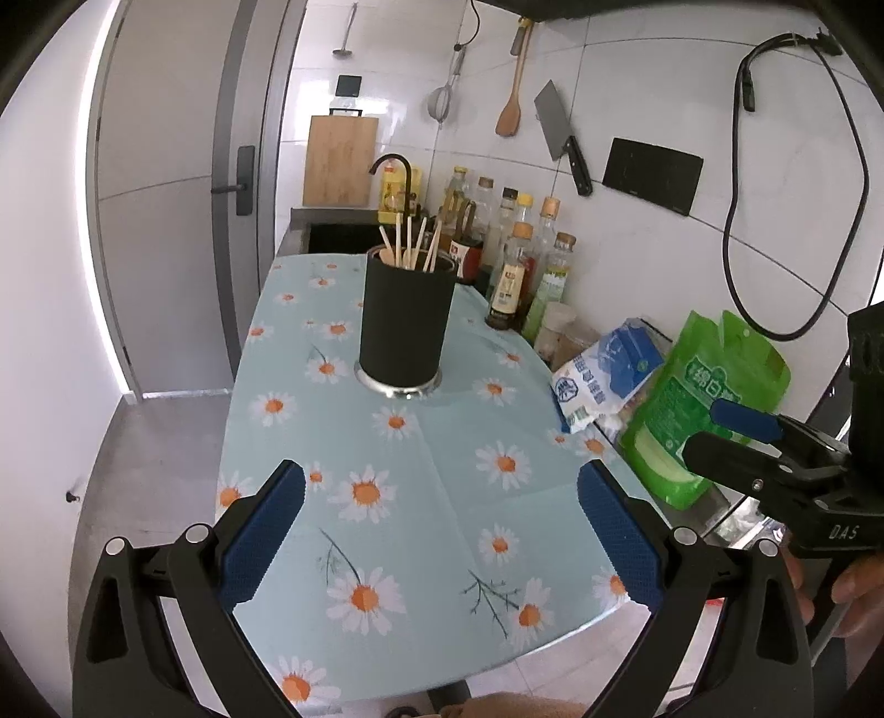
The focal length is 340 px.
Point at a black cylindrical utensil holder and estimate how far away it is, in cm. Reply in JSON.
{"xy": [406, 305], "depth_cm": 36.3}
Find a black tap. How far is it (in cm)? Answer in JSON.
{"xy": [391, 156], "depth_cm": 95.3}
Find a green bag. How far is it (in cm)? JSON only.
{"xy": [725, 360], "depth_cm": 28.3}
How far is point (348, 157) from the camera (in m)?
1.048
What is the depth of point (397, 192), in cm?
114.6
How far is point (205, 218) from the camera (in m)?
1.002
